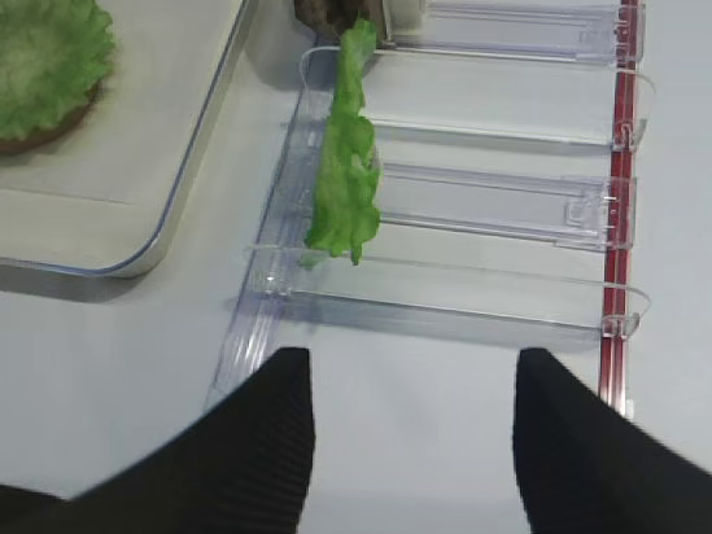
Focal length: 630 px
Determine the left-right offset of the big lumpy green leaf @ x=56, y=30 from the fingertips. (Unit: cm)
Roughly 21.2 centimeters left for the big lumpy green leaf @ x=56, y=30.
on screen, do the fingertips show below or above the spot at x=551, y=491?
The fingertips appear above the spot at x=551, y=491 in the picture.
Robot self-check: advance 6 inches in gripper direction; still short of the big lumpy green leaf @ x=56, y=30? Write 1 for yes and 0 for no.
1
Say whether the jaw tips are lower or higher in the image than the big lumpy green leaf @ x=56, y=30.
The jaw tips are lower in the image.
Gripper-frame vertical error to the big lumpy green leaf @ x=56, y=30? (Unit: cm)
The up/down offset of the big lumpy green leaf @ x=56, y=30 from the tool axis, in the gripper's own frame, is 5.0 centimeters up.
